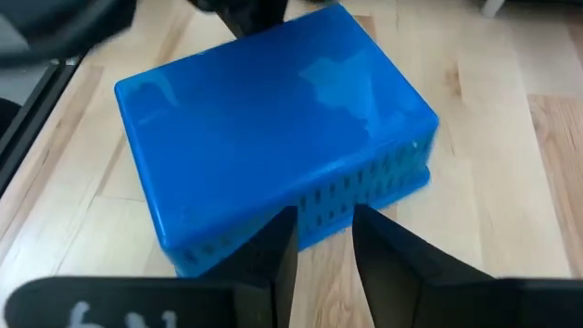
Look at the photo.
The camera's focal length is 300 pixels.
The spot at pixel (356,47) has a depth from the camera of 0.159 m.
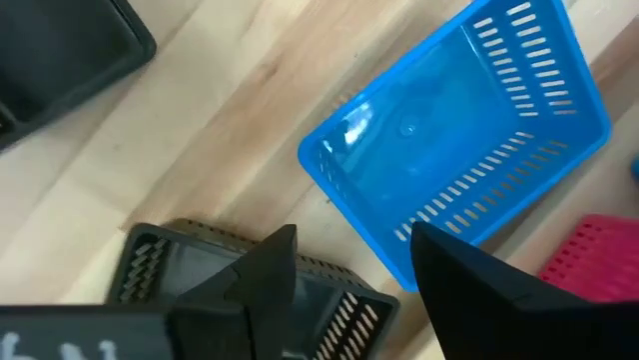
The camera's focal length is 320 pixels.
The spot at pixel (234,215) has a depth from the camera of 0.225 m.
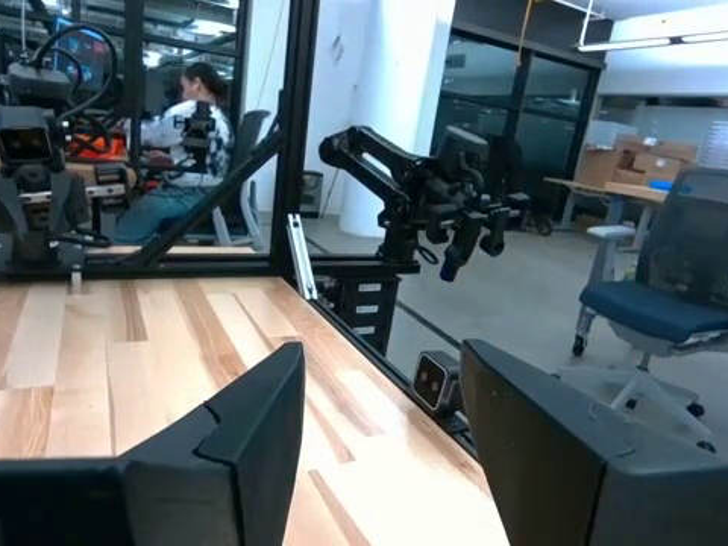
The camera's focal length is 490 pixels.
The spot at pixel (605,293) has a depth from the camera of 2.114 m.
